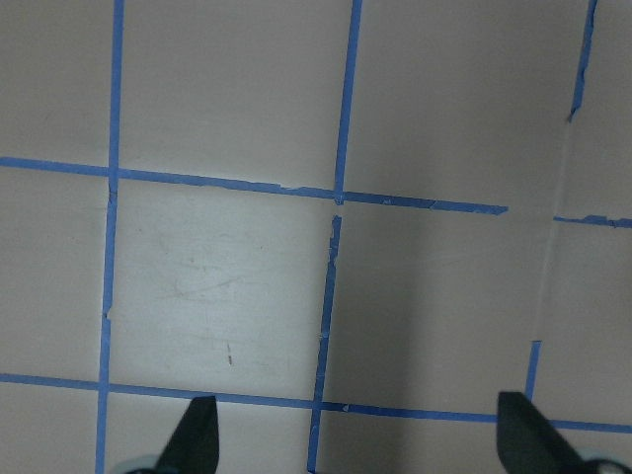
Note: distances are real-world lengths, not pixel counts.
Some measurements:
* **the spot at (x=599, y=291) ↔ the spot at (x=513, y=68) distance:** 0.261 m
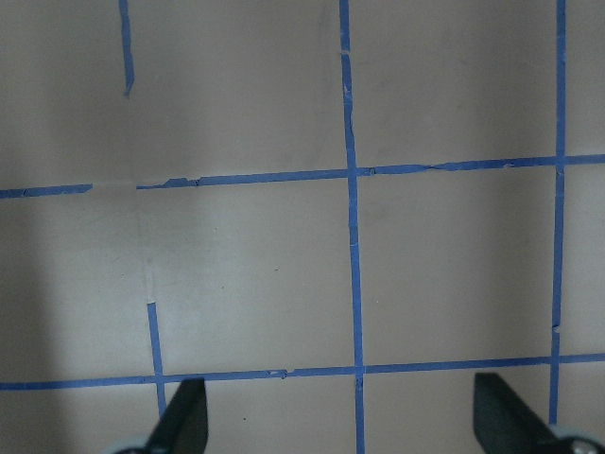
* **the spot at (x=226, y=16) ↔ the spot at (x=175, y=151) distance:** 0.158 m
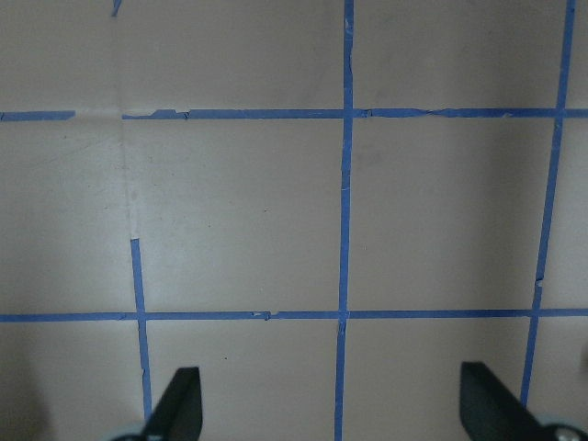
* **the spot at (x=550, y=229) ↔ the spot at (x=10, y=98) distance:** 0.631 m
